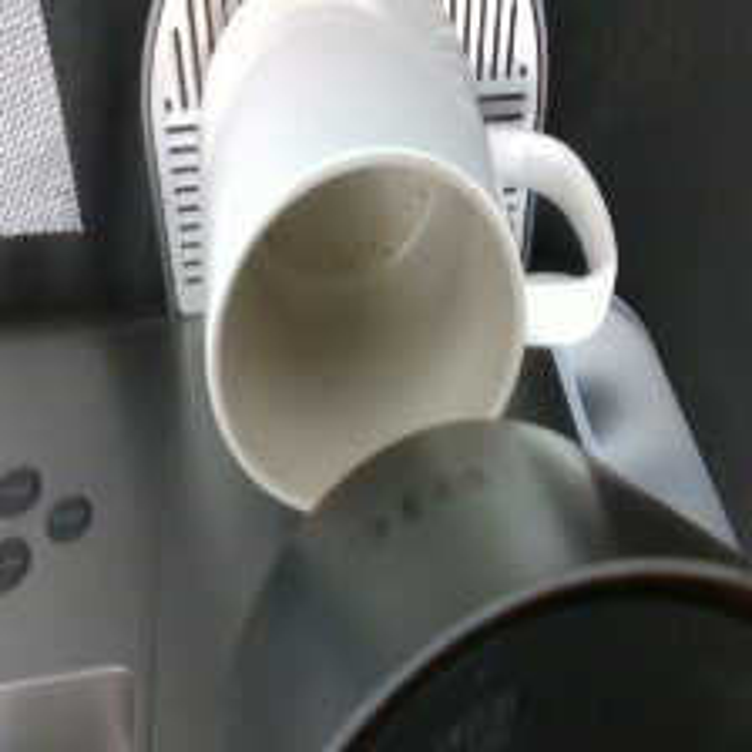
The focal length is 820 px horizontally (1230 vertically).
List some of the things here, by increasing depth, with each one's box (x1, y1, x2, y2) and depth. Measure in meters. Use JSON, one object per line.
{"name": "white mug", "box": [201, 0, 618, 510], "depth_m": 0.324}
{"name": "white textured cloth", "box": [0, 0, 84, 235], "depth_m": 0.327}

